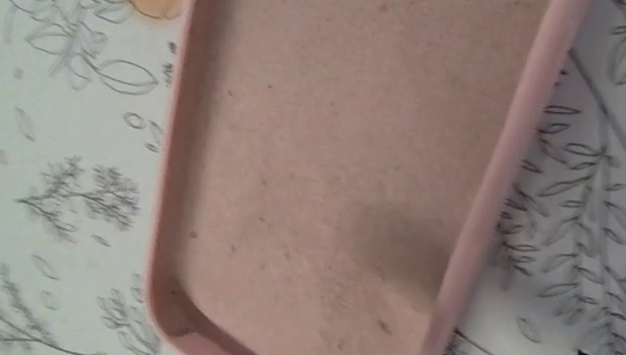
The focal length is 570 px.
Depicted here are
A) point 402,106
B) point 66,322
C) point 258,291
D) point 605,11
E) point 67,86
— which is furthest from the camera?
point 66,322

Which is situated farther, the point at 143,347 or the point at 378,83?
the point at 143,347

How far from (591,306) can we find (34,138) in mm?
161

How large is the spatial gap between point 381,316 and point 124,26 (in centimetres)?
9.6

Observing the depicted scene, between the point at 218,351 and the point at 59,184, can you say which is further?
the point at 59,184

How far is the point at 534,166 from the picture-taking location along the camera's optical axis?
10.1cm

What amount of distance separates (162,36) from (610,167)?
107 mm

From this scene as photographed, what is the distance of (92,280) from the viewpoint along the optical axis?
181 millimetres

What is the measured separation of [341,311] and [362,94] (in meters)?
0.05

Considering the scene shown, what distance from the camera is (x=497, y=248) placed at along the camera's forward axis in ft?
0.35

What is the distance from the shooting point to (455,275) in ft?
0.36

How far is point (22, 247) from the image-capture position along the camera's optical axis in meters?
0.20

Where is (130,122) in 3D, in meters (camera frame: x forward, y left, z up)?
(0.158, 0.047, 0.014)

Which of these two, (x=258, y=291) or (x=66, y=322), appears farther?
(x=66, y=322)

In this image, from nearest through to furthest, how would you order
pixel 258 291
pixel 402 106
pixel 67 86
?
1. pixel 402 106
2. pixel 258 291
3. pixel 67 86

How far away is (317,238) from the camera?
0.13 m

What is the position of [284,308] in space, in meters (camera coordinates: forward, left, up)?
(0.138, 0.006, -0.031)

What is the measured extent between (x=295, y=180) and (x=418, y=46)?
0.04 m

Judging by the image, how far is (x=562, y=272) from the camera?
101mm

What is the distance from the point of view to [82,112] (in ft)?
0.55

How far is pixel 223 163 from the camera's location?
140 millimetres

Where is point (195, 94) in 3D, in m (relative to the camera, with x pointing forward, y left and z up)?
(0.136, 0.026, 0.019)
